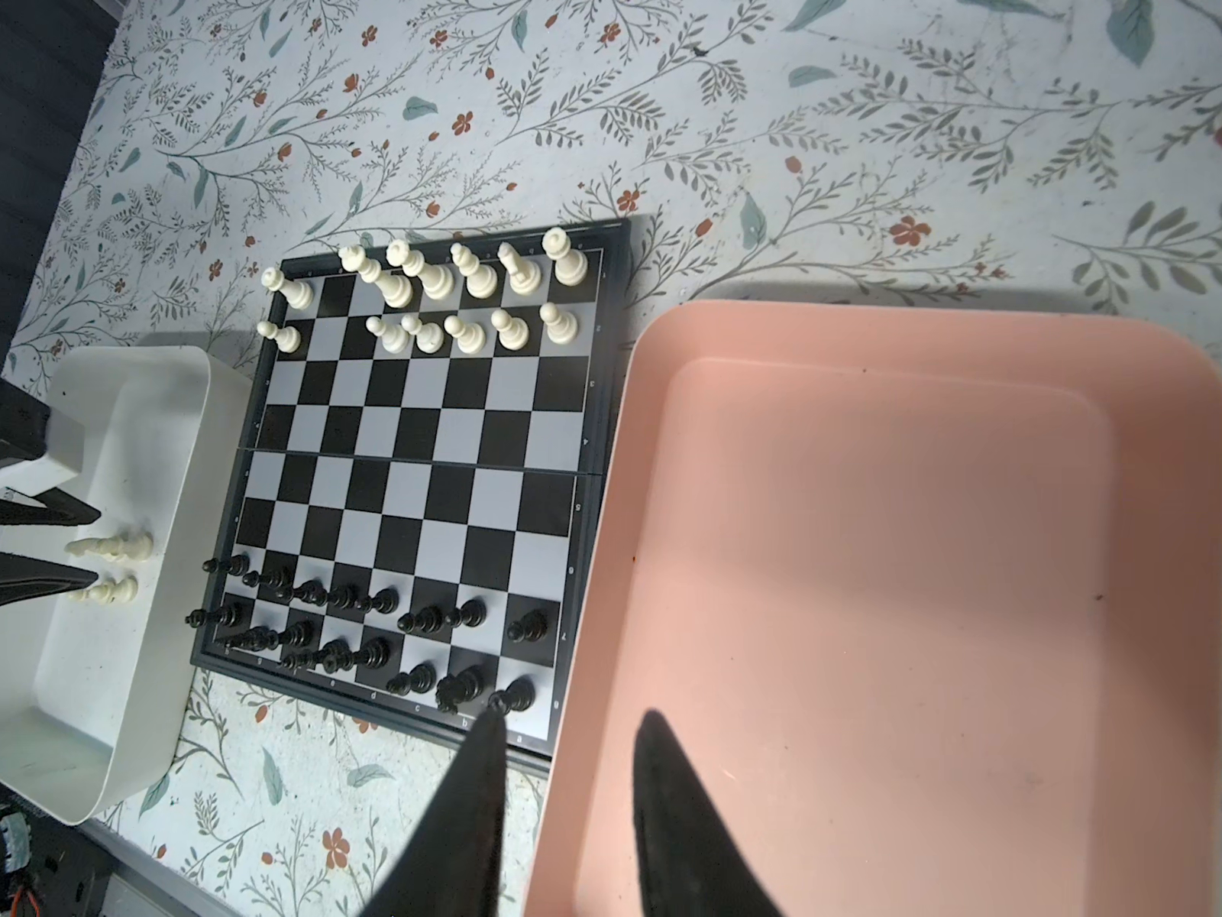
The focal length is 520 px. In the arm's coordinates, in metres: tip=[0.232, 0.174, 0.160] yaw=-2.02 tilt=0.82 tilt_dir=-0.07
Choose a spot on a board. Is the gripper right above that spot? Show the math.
Board: pixel (421, 469)
Where the gripper would land: (690, 660)
Offset right in the picture: about -0.132 m
Offset up in the picture: about 0.088 m
Picture right, in the arm's axes = (cos(yaw), sin(yaw)) = (cos(-2.02), sin(-2.02)) = (-0.434, -0.901)
Picture up, in the arm's axes = (-sin(yaw), cos(yaw)) = (0.901, -0.434)
Move = offset right * picture right + offset up * picture up = -0.132 * (-0.434, -0.901) + 0.088 * (0.901, -0.434) = (0.137, 0.081) m
New position = tip + move = (0.232, 0.174) + (0.137, 0.081) = (0.369, 0.255) m
Distance to move = sqrt(0.137^2 + 0.081^2) = 0.159 m
Lined up (within 0.02 m)? 0.159 >= 0.02, so no
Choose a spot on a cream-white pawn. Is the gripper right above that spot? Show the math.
Cream-white pawn: pixel (569, 262)
Where the gripper would land: (690, 660)
Offset right in the picture: about -0.042 m
Offset up in the picture: about 0.176 m
Picture right, in the arm's axes = (cos(yaw), sin(yaw)) = (cos(-2.02), sin(-2.02)) = (-0.434, -0.901)
Picture up, in the arm's axes = (-sin(yaw), cos(yaw)) = (0.901, -0.434)
Move = offset right * picture right + offset up * picture up = -0.042 * (-0.434, -0.901) + 0.176 * (0.901, -0.434) = (0.177, -0.039) m
New position = tip + move = (0.232, 0.174) + (0.177, -0.039) = (0.409, 0.135) m
Distance to move = sqrt(0.177^2 + (-0.039)^2) = 0.181 m
Lined up (within 0.02 m)? 0.181 >= 0.02, so no
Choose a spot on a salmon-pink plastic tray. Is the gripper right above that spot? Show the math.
Salmon-pink plastic tray: pixel (905, 594)
Where the gripper would land: (690, 660)
Offset right in the picture: about 0.086 m
Offset up in the picture: about 0.025 m
Picture right, in the arm's axes = (cos(yaw), sin(yaw)) = (cos(-2.02), sin(-2.02)) = (-0.434, -0.901)
Picture up, in the arm's axes = (-sin(yaw), cos(yaw)) = (0.901, -0.434)
Move = offset right * picture right + offset up * picture up = 0.086 * (-0.434, -0.901) + 0.025 * (0.901, -0.434) = (-0.015, -0.088) m
New position = tip + move = (0.232, 0.174) + (-0.015, -0.088) = (0.217, 0.086) m
Distance to move = sqrt((-0.015)^2 + (-0.088)^2) = 0.089 m
Lined up (within 0.02 m)? 0.089 >= 0.02, so no
